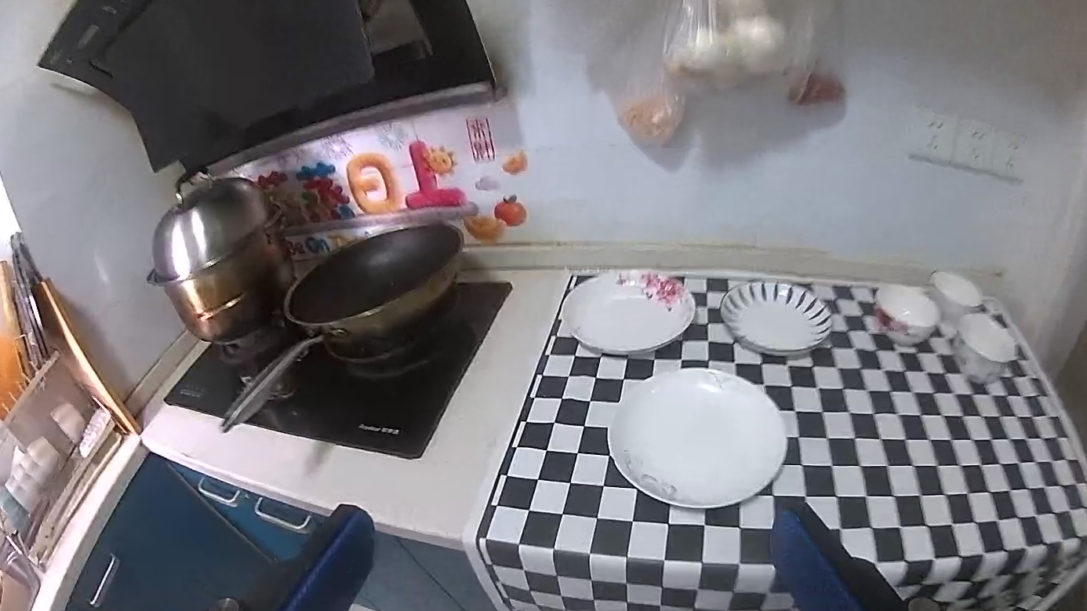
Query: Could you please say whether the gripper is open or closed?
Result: It is open.
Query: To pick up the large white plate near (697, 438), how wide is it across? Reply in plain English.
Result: Roughly 223 millimetres.
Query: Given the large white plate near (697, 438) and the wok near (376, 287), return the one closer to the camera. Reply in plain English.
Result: That would be the large white plate.
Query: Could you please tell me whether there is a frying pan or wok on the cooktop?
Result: Yes, there is a dark pan with a long handle on the cooktop.
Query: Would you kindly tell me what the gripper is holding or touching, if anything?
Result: The gripper is not holding or touching anything.
